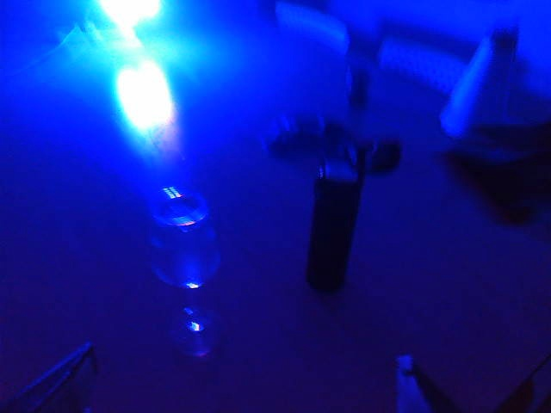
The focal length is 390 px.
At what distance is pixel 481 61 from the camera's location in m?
0.969

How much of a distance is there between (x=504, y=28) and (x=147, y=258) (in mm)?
964

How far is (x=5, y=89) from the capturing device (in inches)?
45.60

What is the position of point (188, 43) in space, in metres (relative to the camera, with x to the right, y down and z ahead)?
(-0.383, -0.671, 1.604)

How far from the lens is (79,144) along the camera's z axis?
0.941 metres

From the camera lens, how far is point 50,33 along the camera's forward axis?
1520 millimetres

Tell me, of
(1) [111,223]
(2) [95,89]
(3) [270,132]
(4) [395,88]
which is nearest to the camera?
(1) [111,223]

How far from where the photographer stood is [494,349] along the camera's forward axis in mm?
561

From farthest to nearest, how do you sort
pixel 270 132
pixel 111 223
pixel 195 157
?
1. pixel 270 132
2. pixel 195 157
3. pixel 111 223

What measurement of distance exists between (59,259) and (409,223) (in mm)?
637

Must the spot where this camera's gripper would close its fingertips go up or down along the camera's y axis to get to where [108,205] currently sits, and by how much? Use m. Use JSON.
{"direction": "up", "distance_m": 0.042}

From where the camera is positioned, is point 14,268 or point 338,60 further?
point 338,60

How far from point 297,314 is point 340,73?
108.7cm

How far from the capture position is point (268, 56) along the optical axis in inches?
60.66

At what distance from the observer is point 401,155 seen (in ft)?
3.245

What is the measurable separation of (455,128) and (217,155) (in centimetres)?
64.3

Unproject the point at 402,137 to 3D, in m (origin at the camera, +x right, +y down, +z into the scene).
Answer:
(0.326, -0.192, 1.067)

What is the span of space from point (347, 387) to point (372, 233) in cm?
31.4

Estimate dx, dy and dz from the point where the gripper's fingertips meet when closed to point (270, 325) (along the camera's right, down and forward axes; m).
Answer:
(-0.008, 0.136, 0.479)

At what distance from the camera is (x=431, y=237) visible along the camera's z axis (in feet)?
2.454

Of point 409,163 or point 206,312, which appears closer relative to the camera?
point 206,312

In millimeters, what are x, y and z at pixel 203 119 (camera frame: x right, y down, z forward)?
(-219, -245, 1085)

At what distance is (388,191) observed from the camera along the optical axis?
0.860 m

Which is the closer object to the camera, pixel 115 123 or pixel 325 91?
pixel 115 123

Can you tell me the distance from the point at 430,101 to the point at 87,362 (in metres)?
1.351

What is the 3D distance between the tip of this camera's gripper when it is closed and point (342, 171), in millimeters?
441

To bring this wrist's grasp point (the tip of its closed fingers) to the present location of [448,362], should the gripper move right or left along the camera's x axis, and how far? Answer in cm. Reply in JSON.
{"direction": "right", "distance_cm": 23.7}
